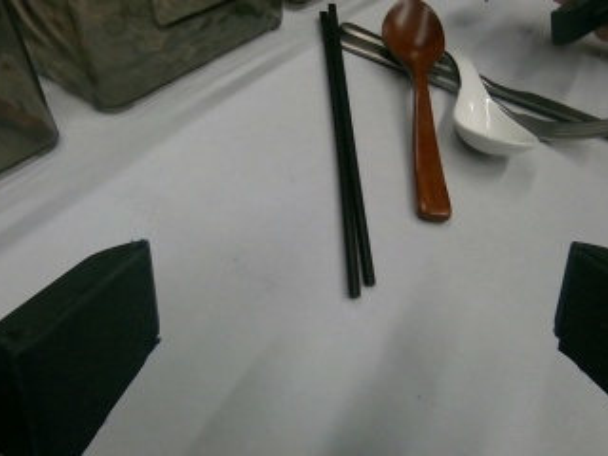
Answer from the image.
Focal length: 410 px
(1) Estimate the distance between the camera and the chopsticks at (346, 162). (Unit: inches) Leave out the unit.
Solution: 7.8
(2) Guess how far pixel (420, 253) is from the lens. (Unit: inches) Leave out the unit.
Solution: 6.8
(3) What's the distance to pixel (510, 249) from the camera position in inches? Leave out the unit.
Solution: 7.1
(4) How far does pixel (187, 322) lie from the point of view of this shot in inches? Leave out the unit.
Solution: 5.6
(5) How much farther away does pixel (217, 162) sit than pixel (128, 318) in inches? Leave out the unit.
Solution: 4.6
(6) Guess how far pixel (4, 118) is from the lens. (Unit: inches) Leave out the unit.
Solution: 6.3
